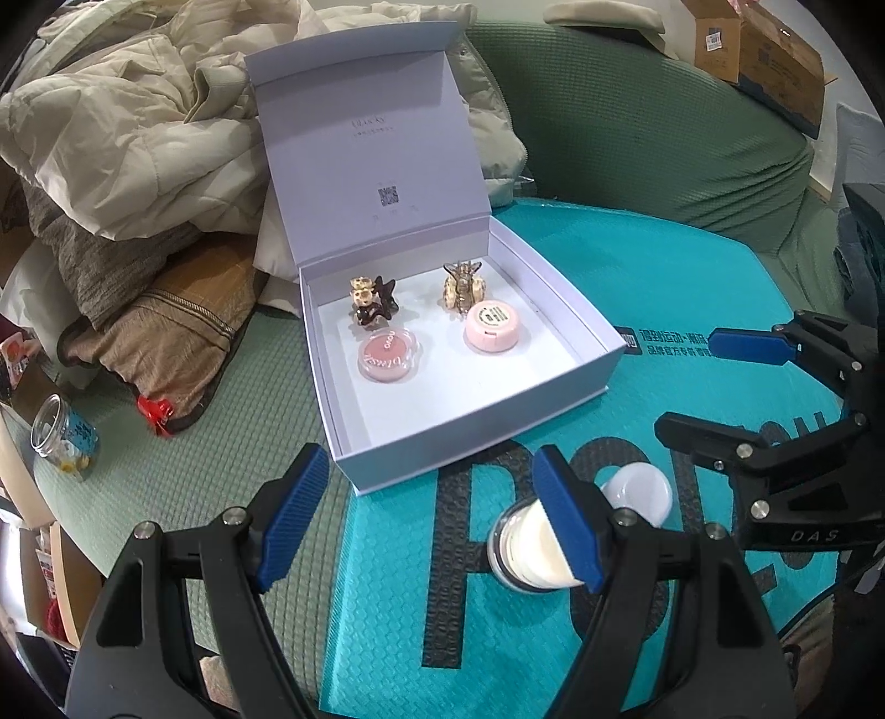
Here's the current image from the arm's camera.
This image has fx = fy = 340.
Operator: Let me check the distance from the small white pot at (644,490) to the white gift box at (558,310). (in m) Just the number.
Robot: 0.189
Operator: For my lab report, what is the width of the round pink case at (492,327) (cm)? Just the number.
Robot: 4.8
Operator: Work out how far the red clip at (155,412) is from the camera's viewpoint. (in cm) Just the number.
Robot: 25.1
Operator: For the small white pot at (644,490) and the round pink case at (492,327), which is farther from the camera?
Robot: round pink case
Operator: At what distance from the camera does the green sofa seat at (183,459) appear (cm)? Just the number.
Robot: 24.5
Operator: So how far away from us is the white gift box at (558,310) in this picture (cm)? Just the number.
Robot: 29.6
